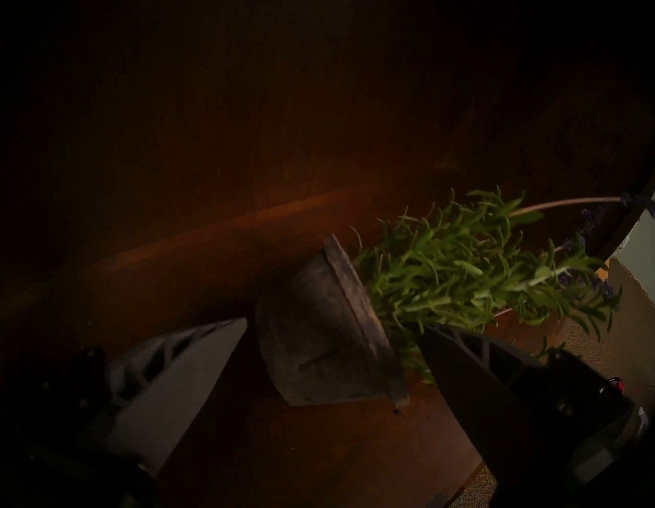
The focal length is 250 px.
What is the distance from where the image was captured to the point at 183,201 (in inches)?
8.49

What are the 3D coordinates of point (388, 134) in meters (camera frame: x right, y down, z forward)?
(0.081, -0.153, 0.310)

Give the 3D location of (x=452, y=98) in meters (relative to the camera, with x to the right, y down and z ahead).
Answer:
(0.185, -0.224, 0.331)

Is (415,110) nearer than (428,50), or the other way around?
(428,50)

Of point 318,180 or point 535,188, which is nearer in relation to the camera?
point 318,180

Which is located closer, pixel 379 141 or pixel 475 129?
pixel 379 141

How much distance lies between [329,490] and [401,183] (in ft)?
1.203

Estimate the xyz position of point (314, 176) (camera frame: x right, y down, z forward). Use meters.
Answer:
(-0.013, -0.089, 0.286)

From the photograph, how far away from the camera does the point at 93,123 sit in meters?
0.134

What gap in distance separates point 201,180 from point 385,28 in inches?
8.92

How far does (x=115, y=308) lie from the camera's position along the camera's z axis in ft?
0.573

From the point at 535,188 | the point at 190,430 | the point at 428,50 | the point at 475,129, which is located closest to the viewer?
the point at 190,430

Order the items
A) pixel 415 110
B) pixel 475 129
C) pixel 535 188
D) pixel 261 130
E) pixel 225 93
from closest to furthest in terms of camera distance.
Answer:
pixel 225 93 → pixel 261 130 → pixel 415 110 → pixel 535 188 → pixel 475 129

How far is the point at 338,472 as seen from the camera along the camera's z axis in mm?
129

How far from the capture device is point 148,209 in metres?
0.200

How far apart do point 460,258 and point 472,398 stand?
6.7cm

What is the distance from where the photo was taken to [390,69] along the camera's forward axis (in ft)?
0.797

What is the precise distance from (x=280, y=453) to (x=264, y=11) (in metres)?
0.293

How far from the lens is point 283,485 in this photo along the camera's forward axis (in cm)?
11.9

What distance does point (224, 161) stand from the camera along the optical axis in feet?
0.702

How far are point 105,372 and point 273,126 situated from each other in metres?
0.221

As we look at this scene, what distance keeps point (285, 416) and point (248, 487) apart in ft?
0.150

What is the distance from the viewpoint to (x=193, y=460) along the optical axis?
0.119 m
